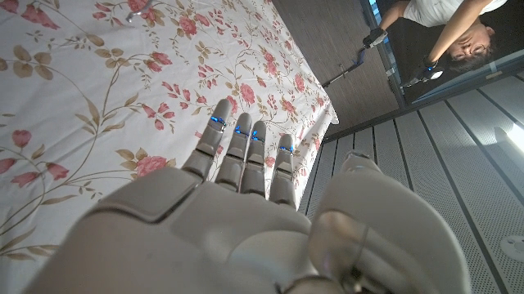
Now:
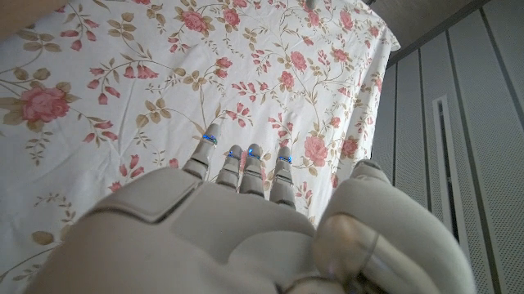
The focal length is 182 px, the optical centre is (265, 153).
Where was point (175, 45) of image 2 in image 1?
[103, 13]
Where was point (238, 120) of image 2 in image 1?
[155, 120]
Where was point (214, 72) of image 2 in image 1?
[145, 61]
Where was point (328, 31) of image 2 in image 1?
[282, 83]
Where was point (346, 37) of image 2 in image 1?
[297, 95]
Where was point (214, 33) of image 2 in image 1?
[161, 27]
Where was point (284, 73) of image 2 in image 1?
[229, 97]
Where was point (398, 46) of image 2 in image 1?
[337, 121]
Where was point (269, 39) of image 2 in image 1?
[223, 63]
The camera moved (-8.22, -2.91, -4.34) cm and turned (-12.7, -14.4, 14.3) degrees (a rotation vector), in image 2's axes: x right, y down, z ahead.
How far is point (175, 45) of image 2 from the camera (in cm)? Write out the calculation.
Same point in image 1: (103, 13)
Lens distortion: small, but non-square pixels can throw off triangulation
Depth by eye ≈ 42.5 cm
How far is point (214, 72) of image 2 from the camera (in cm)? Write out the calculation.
Same point in image 1: (145, 61)
Lens distortion: small, but non-square pixels can throw off triangulation
Depth by eye ≈ 45.4 cm
